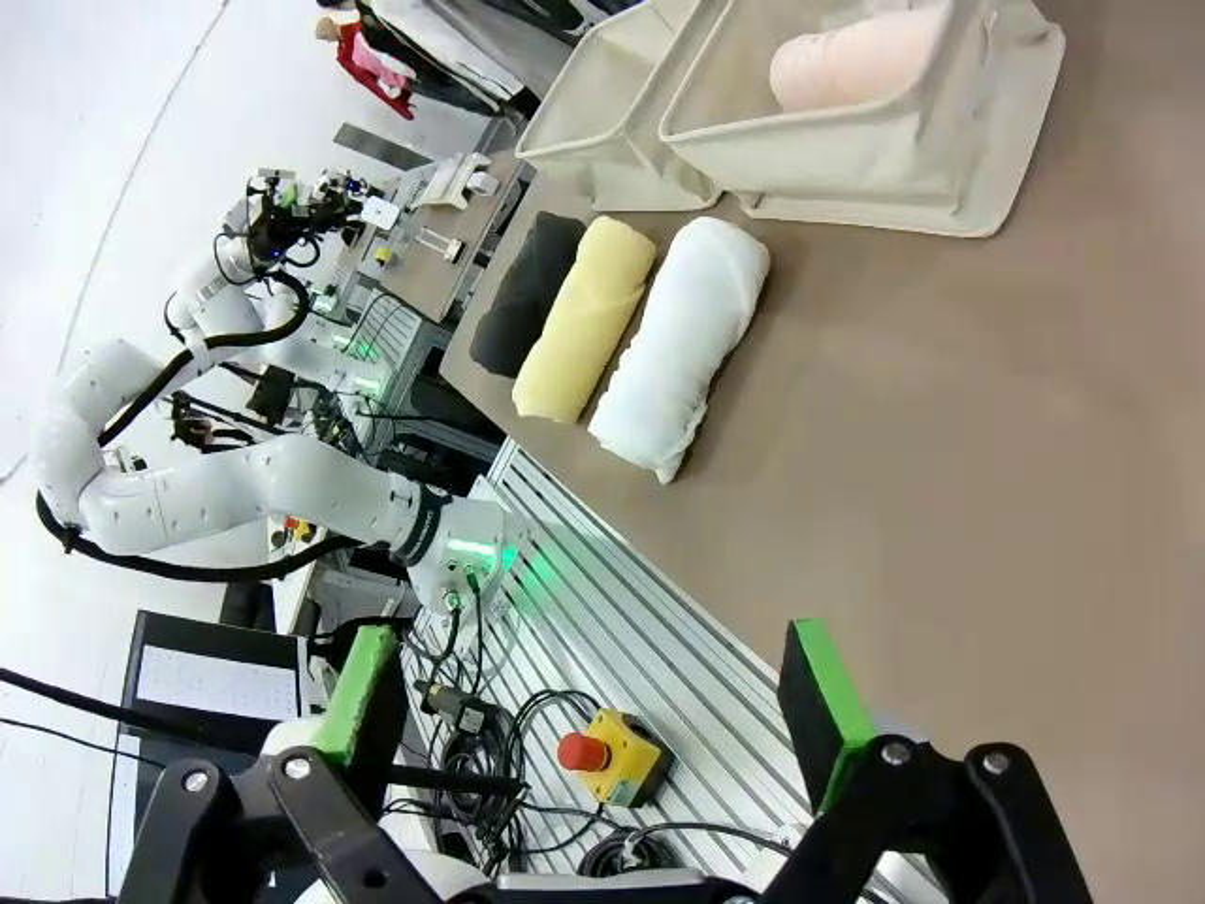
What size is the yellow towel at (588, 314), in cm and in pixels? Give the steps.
True size: about 20.9 cm
Endpoints: (542, 415), (629, 229)
Size in the image = sqrt((629 - 542)^2 + (415 - 229)^2) = 205 px
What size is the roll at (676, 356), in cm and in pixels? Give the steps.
True size: about 20.6 cm
Endpoints: (628, 460), (736, 228)
Size in the image = sqrt((736 - 628)^2 + (460 - 228)^2) = 256 px
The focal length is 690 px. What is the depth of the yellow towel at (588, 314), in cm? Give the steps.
Distance = focal length * true size / size in the image = 690 * 20.9 / 205 = 70.3 cm
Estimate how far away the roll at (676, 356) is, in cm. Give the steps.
Distance = focal length * true size / size in the image = 690 * 20.6 / 256 = 55.5 cm
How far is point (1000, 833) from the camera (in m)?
0.076
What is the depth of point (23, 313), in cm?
326.9
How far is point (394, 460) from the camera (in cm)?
209.7
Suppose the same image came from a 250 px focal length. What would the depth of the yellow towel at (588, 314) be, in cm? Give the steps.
Distance = focal length * true size / size in the image = 250 * 20.9 / 205 = 25.5 cm
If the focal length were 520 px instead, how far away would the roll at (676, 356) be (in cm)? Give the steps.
Distance = focal length * true size / size in the image = 520 * 20.6 / 256 = 41.8 cm
